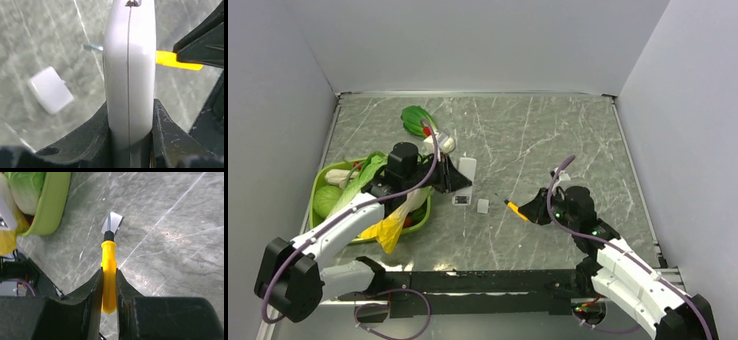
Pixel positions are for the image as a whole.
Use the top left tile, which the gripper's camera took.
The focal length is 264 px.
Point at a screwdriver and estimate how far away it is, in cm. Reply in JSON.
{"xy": [164, 58], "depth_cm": 30.5}
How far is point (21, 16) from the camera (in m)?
0.306
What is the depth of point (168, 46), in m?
0.456
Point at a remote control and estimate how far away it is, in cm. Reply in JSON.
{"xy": [129, 77], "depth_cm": 8.3}
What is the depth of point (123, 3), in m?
0.094
